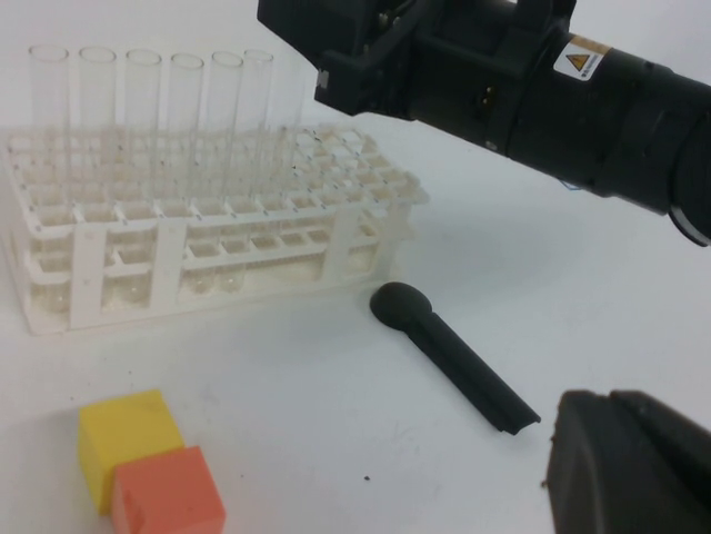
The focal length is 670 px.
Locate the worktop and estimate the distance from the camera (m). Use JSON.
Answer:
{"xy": [578, 267], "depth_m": 0.555}

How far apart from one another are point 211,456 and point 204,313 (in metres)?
0.110

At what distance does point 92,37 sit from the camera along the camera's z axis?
526mm

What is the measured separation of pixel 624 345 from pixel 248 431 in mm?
278

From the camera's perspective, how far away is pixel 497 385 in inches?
15.81

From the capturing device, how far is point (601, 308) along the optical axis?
51.1 cm

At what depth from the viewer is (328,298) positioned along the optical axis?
457mm

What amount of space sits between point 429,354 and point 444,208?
0.206 metres

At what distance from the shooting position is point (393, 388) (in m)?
0.397

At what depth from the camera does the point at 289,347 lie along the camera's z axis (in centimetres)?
40.9

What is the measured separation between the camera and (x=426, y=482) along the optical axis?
34.5 centimetres

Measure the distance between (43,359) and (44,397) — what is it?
2.7 centimetres

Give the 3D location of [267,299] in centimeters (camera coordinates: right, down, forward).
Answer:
(-5.4, 1.6, 44.3)

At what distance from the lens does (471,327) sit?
18.05 inches

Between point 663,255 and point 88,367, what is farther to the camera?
point 663,255

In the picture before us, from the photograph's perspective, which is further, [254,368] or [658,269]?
[658,269]

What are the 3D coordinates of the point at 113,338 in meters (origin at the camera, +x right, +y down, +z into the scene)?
(-0.133, 0.036, 0.384)
